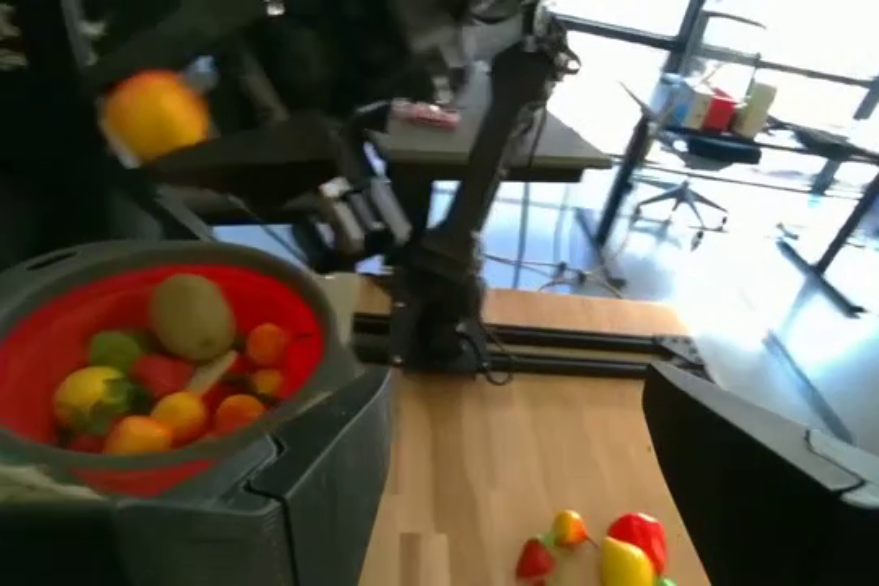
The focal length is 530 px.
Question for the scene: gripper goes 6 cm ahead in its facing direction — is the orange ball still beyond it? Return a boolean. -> True
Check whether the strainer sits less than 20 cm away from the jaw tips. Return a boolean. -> False
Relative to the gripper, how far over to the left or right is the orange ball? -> 12.1 cm to the left
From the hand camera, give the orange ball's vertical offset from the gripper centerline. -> 5.0 cm up
